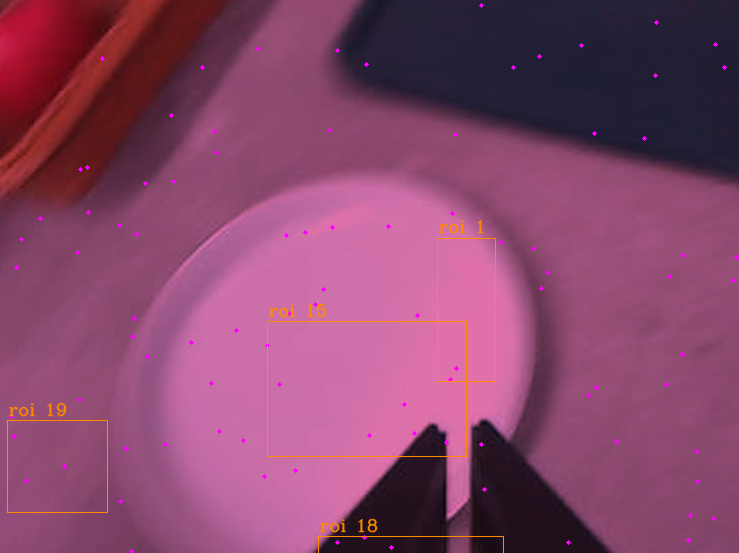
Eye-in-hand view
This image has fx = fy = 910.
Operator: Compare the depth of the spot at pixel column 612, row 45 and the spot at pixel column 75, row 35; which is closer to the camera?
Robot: spot at pixel column 612, row 45
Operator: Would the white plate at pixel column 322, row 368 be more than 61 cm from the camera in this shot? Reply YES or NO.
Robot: NO
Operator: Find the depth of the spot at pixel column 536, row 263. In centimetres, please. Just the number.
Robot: 40.0
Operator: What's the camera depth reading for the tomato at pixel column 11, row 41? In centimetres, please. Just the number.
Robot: 50.3
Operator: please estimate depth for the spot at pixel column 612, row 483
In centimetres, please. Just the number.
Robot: 34.7
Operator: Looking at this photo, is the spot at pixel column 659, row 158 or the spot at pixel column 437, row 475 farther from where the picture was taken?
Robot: spot at pixel column 659, row 158
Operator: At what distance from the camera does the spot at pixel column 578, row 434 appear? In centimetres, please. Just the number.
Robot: 36.0
